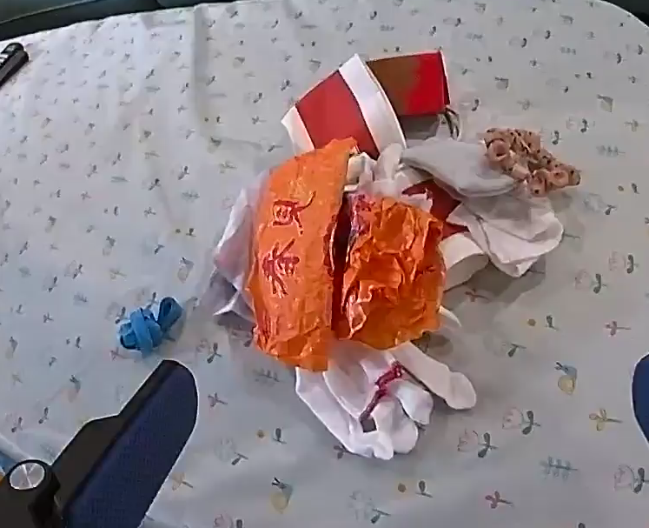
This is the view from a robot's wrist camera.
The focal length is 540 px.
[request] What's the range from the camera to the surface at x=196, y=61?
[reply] 590 mm.
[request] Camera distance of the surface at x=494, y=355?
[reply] 325 mm.
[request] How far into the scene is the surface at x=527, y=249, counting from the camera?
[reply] 337 mm.
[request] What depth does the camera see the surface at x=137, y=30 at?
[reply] 677 mm.
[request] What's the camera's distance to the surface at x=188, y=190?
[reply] 473 mm.
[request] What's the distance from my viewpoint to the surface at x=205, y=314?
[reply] 397 mm.
